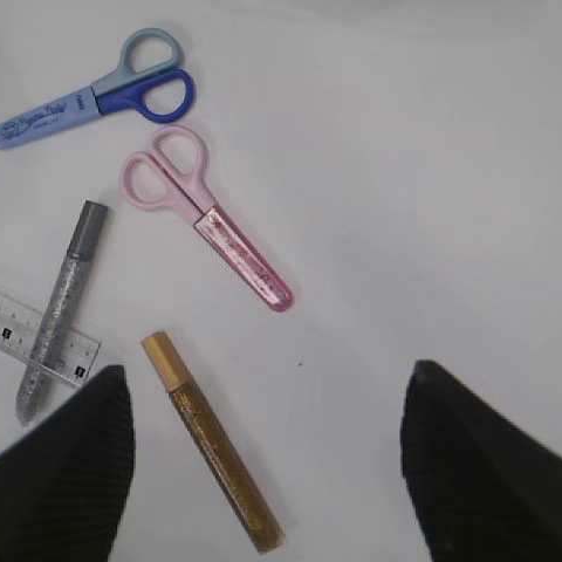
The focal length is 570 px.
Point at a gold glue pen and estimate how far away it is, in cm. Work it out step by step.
Position in the image: (249, 506)
Endpoints: (200, 449), (225, 434)
Apparent size = √((225 - 200)² + (449 - 434)²) = 29 px
Actual size ≈ 1.5 cm
Distance from the camera = focal length · actual size / apparent size = 570 · 1.5 / 29 = 29.5 cm
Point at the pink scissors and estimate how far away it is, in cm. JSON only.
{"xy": [187, 196], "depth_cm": 32.2}
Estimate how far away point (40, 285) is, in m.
0.33
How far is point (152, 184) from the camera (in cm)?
32.6
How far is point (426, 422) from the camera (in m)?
0.10
